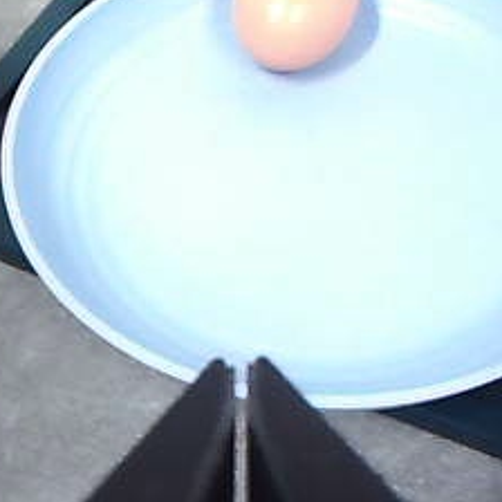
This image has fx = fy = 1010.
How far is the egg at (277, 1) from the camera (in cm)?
35.3
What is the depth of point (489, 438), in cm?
27.4
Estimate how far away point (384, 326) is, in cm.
29.6
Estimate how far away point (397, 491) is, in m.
0.272
